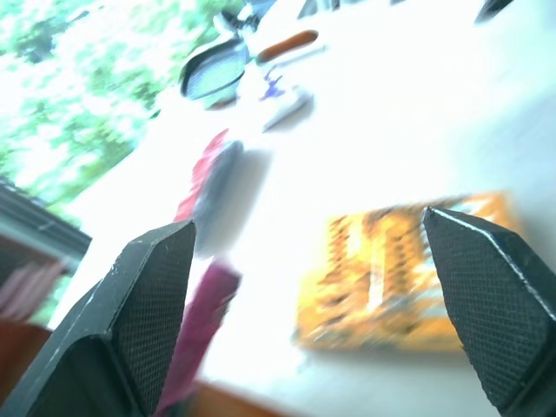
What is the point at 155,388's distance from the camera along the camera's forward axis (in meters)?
0.072

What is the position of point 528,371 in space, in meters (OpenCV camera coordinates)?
(0.045, 0.029, 0.061)

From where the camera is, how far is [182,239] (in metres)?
0.092

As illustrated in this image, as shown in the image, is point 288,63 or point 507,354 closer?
point 507,354

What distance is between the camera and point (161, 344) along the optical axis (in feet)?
0.244

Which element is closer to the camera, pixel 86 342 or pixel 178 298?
pixel 86 342

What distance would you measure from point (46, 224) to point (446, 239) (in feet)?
3.550

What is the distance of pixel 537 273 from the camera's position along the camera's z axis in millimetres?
64

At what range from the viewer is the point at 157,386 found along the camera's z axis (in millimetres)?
73

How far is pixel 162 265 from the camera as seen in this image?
7.7 centimetres

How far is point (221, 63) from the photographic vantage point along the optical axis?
2.473ft

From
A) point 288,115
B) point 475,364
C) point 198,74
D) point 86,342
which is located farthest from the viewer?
point 198,74

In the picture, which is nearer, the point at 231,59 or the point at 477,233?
the point at 477,233

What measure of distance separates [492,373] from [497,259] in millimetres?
24

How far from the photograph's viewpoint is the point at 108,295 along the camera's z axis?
0.062 meters

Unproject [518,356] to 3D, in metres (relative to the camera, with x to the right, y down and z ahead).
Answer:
(0.045, 0.028, 0.064)

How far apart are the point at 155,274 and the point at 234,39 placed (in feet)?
2.563

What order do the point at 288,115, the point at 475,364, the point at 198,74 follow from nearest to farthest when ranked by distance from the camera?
the point at 475,364 → the point at 288,115 → the point at 198,74

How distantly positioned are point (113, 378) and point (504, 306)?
0.076 metres

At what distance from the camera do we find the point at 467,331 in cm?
8.1

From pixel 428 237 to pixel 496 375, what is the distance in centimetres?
4.3

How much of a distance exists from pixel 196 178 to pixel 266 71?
31.2 centimetres

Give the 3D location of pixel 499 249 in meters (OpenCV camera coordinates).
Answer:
(0.046, 0.008, 0.070)
